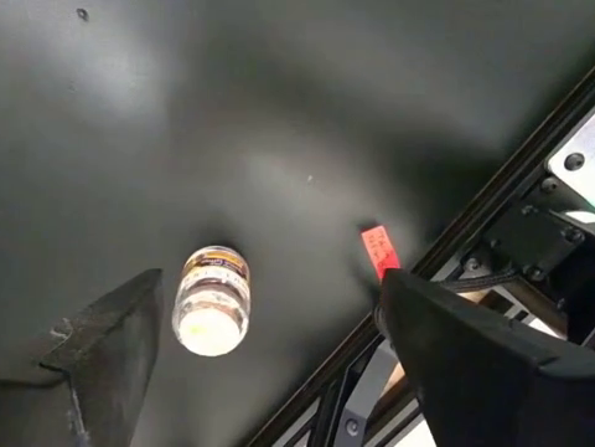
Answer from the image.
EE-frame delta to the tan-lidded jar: left by 3 centimetres, down by 5 centimetres, forward by 8 centimetres
